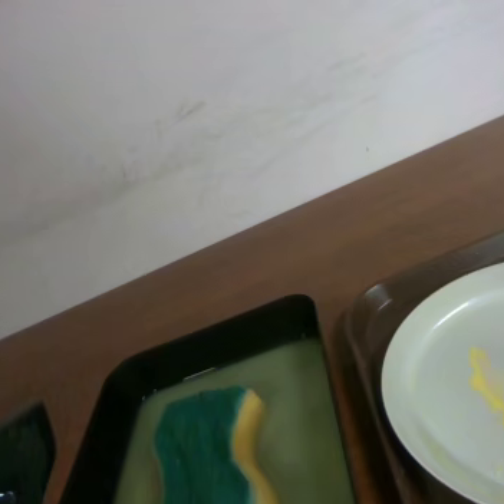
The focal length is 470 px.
the sponge from gripper fingertips: 197 millimeters
